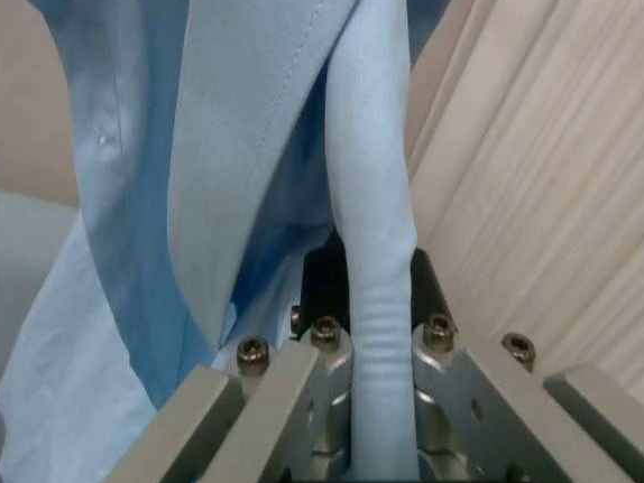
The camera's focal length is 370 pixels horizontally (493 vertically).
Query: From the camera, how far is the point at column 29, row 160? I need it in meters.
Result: 0.553 metres.
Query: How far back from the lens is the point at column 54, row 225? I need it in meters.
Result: 0.551 metres.
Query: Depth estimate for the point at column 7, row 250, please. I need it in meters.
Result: 0.507 metres.
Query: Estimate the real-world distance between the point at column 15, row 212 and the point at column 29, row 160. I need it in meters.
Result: 0.063 metres.
